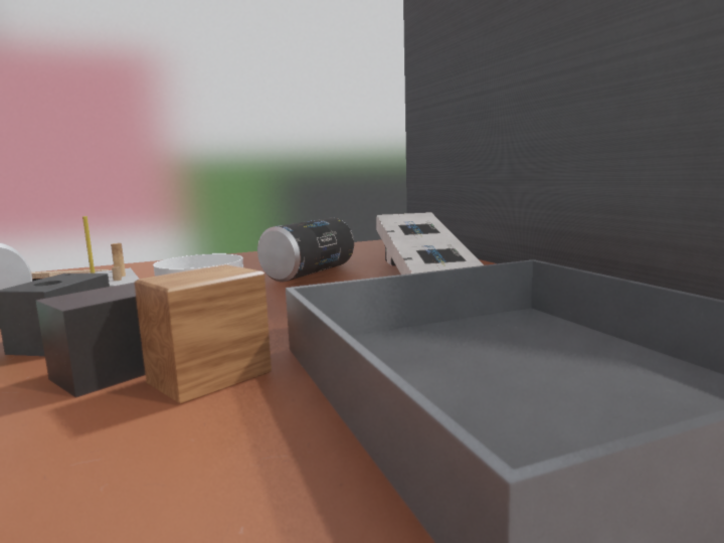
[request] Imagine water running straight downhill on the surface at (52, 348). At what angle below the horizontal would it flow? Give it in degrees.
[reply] 90
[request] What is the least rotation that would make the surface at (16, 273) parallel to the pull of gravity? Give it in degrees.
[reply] 0
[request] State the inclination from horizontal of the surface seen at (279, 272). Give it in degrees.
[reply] 90
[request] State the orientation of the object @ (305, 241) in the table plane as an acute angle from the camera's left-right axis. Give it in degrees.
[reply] 58
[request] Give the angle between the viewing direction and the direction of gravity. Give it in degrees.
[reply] 79
